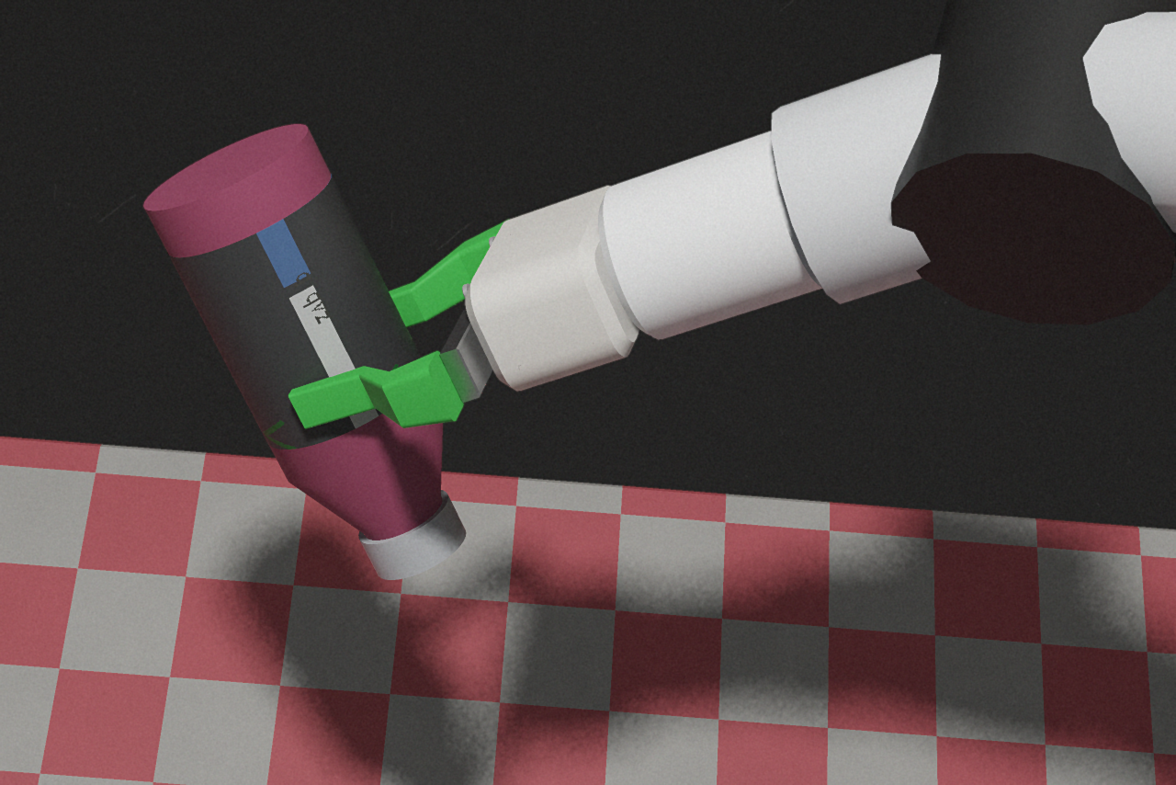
1. How far do you reckon the bottle @ [306, 327] is from the point at [849, 286] (millimetres)? Format: JSON
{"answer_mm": 153}
2. Tell me how far into the scene the bottle @ [306, 327] sits, measured from the camera. In millimetres, please. Format: JSON
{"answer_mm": 648}
3. Is the point at [149, 542] nearer the camera than the point at [763, 130], or is it the reverse? Format: JSON
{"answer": "point at [149, 542]"}
